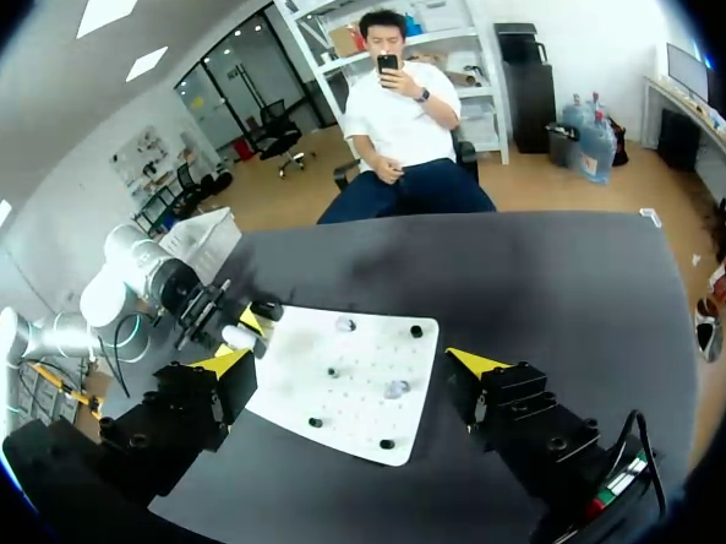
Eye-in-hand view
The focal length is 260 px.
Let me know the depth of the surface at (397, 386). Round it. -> 0.23 m
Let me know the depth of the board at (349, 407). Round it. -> 0.24 m
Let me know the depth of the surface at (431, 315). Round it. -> 0.28 m
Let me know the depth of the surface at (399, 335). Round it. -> 0.28 m
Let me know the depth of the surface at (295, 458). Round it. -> 0.22 m
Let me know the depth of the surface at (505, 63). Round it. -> 1.16 m
